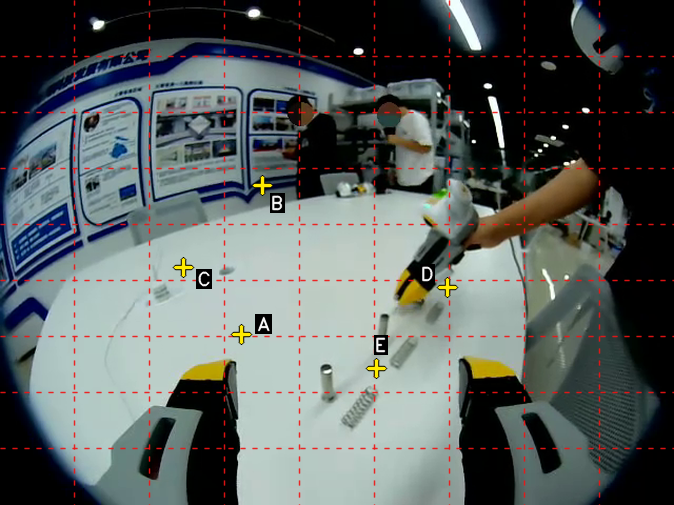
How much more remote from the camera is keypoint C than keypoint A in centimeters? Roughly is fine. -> 19 cm
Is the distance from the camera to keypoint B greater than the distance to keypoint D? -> Yes
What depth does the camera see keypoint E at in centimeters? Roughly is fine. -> 26 cm
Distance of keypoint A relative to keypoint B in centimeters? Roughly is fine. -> 229 cm
